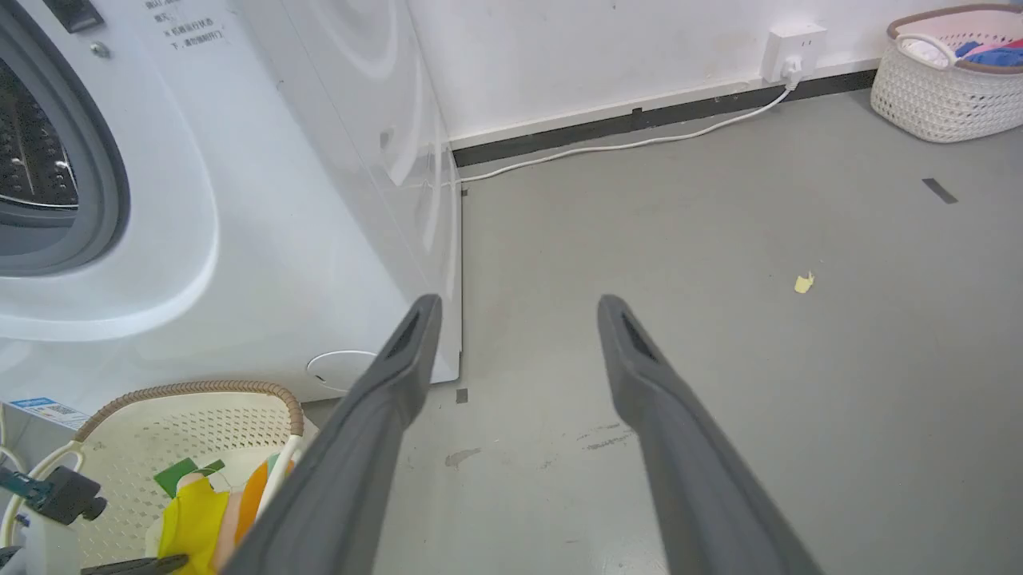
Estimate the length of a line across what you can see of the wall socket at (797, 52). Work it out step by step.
Physical span ≈ 10.6 cm
Edge pixels: (766, 52), (821, 52)
Apparent span = 821 − 766 = 55 px
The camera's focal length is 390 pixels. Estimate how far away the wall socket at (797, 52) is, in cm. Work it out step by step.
Depth = focal length × physical span / apparent span = 390 × 10.6 / 55 = 75.2 cm
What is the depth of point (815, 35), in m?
0.72
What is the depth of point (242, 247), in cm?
32.5
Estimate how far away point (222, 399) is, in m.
0.46
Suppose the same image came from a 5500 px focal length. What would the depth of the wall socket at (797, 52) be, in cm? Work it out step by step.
Depth = focal length × physical span / apparent span = 5500 × 10.6 / 55 = 1060.0 cm
